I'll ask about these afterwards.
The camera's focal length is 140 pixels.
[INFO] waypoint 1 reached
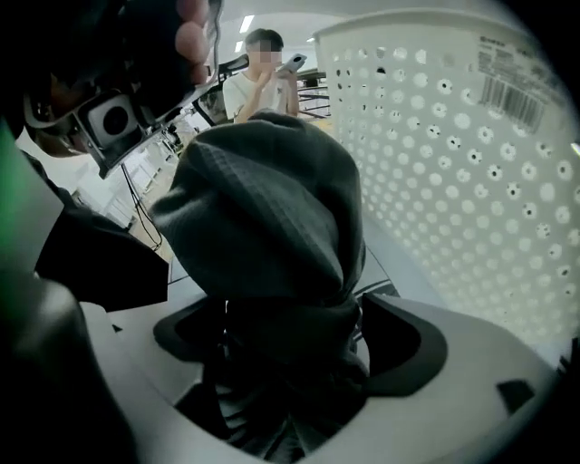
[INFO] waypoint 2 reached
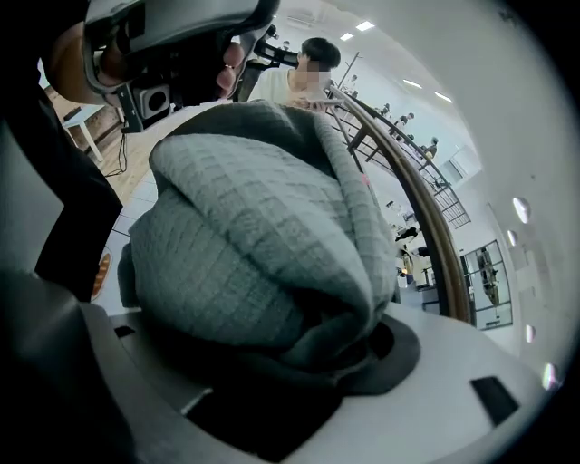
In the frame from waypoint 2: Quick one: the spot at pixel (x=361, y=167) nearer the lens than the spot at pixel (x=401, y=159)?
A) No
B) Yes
A
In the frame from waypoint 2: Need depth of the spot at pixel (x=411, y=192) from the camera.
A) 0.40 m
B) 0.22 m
A
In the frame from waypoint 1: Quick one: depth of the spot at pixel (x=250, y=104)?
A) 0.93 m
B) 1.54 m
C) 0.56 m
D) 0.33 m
C
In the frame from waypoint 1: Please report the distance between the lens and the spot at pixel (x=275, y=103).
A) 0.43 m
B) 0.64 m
B
